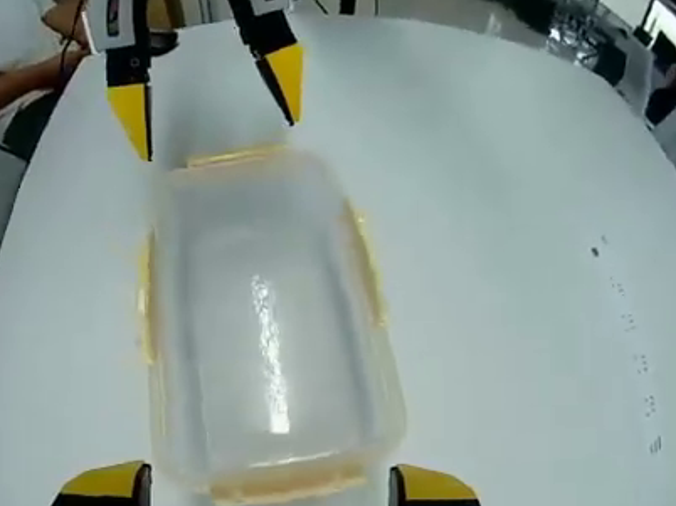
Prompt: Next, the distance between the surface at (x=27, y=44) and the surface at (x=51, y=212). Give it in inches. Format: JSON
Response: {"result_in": 27.4}

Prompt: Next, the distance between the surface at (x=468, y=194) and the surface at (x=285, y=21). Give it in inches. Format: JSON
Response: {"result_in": 8.6}

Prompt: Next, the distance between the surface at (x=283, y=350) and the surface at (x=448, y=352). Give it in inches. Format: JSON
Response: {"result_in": 4.4}

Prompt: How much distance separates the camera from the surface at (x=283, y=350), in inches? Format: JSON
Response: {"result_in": 8.5}

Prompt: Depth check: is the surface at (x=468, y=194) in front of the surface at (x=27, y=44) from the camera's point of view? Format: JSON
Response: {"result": true}

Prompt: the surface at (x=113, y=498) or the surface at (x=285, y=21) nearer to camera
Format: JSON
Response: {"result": "surface at (x=113, y=498)"}

